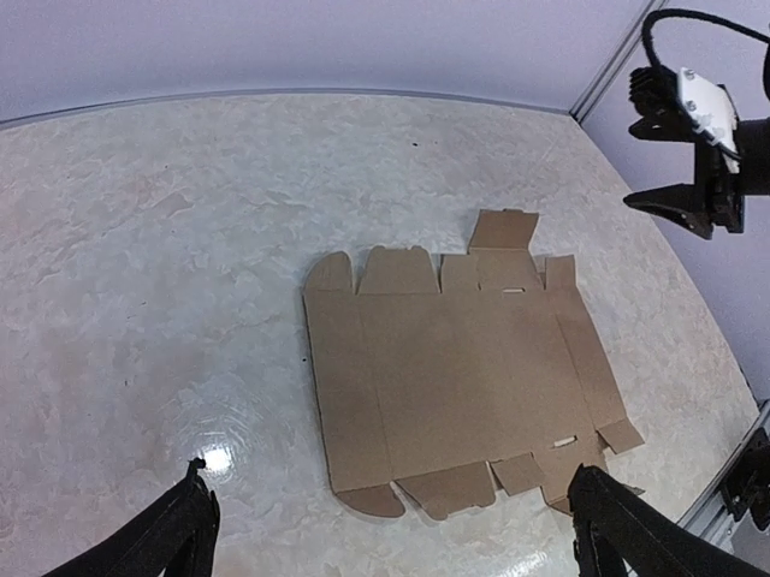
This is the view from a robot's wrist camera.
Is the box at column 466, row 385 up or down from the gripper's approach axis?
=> Down.
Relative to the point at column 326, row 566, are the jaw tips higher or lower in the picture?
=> Higher.
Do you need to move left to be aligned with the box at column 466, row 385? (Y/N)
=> N.
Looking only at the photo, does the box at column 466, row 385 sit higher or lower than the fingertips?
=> Higher.
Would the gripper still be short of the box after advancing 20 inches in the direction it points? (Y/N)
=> N.
